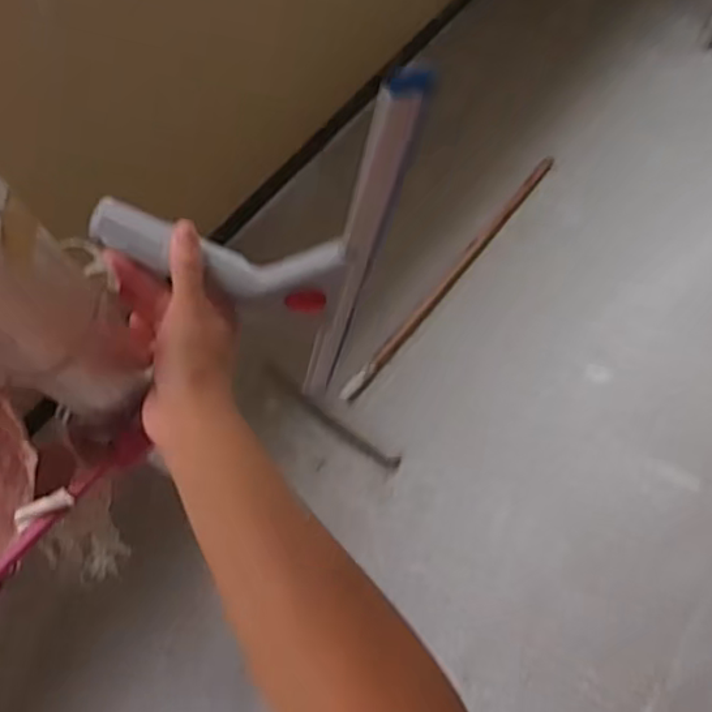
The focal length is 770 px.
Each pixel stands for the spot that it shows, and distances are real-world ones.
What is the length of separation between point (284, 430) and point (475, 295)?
2.298 ft

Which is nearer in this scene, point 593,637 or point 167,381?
point 167,381

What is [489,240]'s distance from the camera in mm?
2198

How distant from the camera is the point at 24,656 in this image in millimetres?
1360

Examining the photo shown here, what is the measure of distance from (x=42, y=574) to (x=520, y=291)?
139.3 centimetres

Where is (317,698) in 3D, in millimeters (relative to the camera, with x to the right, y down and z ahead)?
(-21, 182, 390)

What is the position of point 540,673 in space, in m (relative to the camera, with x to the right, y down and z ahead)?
(0.412, 0.726, 1.735)

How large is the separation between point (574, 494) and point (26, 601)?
127.9cm

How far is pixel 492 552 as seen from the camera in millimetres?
1865

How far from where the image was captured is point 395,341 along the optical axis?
1.96m

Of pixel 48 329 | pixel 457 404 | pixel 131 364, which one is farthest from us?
pixel 457 404

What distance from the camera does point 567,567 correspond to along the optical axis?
1.85 meters

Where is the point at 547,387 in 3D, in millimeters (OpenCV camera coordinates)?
(473, 95, 2031)

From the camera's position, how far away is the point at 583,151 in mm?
2550

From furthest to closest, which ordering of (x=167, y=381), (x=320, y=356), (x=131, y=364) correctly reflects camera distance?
(x=320, y=356) → (x=131, y=364) → (x=167, y=381)

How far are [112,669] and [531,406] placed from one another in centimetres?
118.9

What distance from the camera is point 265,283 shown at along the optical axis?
0.49 m

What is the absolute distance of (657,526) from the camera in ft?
6.15

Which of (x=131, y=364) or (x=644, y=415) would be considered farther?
(x=644, y=415)

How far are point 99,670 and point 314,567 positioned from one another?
47.09 inches

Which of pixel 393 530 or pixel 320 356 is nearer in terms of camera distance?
pixel 320 356

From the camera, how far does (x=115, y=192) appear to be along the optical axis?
161.2 cm

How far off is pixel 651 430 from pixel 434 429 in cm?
55.8
